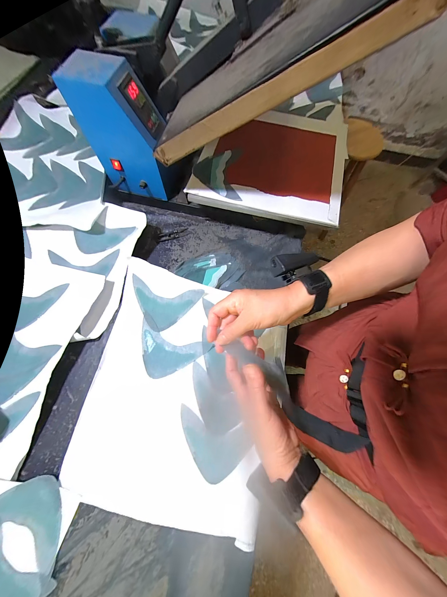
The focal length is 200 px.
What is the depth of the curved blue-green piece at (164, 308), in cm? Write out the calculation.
Opposite edges: (135, 292), (204, 292)
Physical size ≈ 17.3 cm
Size in the image = 204 - 135 = 69 px
Depth = focal length * physical size / size in the image = 200 * 17.3 / 69 = 50.1 cm
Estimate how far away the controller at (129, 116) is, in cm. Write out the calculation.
Opposite edges: (75, 50), (168, 199)
Physical size ≈ 43.8 cm
Size in the image = sqrt((168 - 75)^2 + (199 - 50)^2) = 176 px
Depth = focal length * physical size / size in the image = 200 * 43.8 / 176 = 49.8 cm
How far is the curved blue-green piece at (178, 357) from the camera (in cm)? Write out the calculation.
Opposite edges: (142, 347), (211, 347)
Physical size ≈ 16.6 cm
Size in the image = 211 - 142 = 69 px
Depth = focal length * physical size / size in the image = 200 * 16.6 / 69 = 48.1 cm
